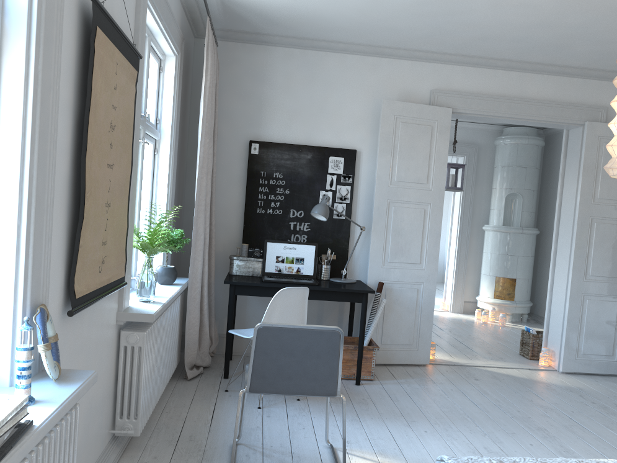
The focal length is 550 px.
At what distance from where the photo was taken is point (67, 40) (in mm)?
1844

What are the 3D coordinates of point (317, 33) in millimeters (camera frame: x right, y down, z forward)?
(73, -1658, 4651)

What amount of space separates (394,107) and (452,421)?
2630 millimetres

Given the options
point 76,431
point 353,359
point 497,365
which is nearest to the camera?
point 76,431

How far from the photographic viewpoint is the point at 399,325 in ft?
16.2

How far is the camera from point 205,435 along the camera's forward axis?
3.14m

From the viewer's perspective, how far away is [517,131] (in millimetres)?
7716

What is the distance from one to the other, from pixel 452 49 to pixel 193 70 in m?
2.25

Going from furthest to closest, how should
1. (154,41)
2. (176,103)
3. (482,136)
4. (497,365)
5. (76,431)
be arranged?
1. (482,136)
2. (497,365)
3. (176,103)
4. (154,41)
5. (76,431)

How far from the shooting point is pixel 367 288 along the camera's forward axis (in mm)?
4354

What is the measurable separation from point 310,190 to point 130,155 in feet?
7.91

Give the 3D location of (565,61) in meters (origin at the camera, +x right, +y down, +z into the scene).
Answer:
(2.26, -1.50, 4.86)

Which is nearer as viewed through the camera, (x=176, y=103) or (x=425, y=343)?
(x=176, y=103)

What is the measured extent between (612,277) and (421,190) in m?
2.01

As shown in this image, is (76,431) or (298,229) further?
(298,229)

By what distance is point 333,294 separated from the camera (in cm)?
426

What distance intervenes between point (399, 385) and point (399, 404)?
0.48m

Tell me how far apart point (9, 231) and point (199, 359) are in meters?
2.90

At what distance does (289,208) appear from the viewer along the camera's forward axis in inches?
192

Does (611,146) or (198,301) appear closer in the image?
(611,146)

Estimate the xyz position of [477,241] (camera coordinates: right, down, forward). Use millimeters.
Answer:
(2532, 144, 8220)

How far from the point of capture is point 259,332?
2.54 meters

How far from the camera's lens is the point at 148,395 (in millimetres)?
2972
